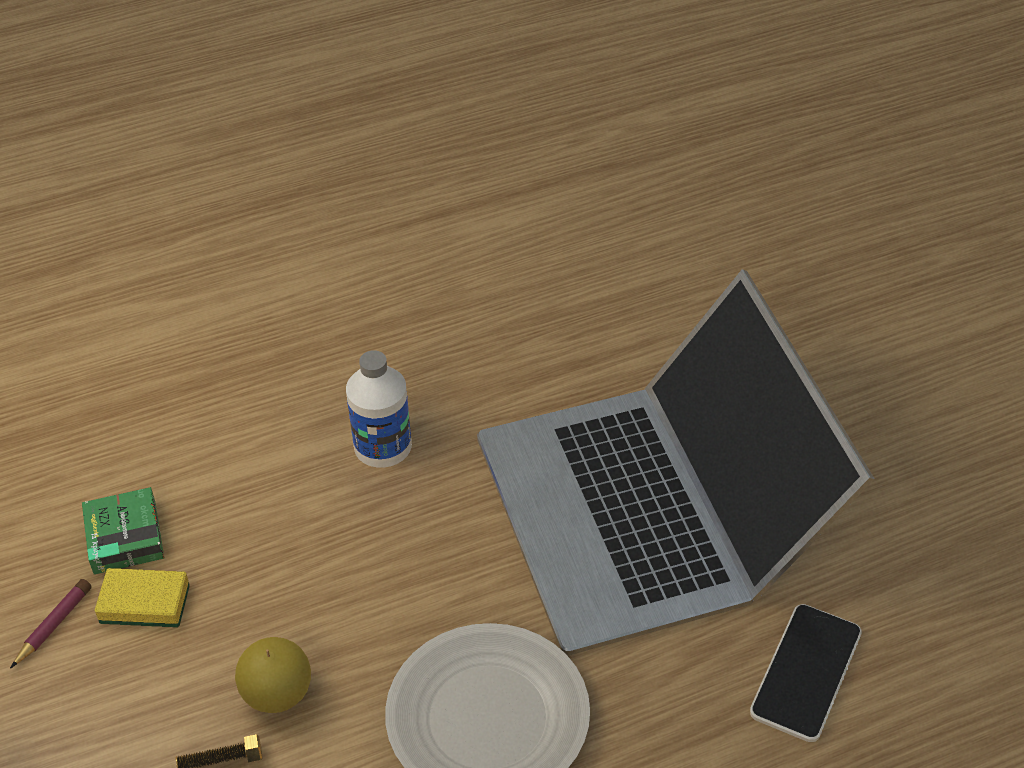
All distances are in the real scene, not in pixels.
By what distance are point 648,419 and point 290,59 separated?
895mm

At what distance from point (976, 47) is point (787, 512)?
1.042 metres

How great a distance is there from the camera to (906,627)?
1.614 m

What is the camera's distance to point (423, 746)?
1516 millimetres

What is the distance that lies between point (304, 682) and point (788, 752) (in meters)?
0.487

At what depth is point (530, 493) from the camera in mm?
1728

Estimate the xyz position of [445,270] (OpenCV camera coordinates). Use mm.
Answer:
(-87, -148, 1997)

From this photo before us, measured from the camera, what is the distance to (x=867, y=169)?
212.4 centimetres

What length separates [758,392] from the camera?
5.501 ft

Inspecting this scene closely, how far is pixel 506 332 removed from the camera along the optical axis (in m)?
1.918

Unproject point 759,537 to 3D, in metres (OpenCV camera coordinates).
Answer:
(0.265, 0.164, 1.635)

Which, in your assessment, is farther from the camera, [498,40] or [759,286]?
[498,40]

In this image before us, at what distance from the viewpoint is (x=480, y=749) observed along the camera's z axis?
151.9cm

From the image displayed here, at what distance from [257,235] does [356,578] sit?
0.587m

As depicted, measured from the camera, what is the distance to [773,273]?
1984 mm

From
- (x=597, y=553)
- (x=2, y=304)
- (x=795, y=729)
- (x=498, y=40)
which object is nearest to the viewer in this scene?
(x=795, y=729)

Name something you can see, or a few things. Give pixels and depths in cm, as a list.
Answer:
- bottle (378, 412): 170.2 cm
- sponge (142, 597): 162.3 cm

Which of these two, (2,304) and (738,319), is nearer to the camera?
(738,319)
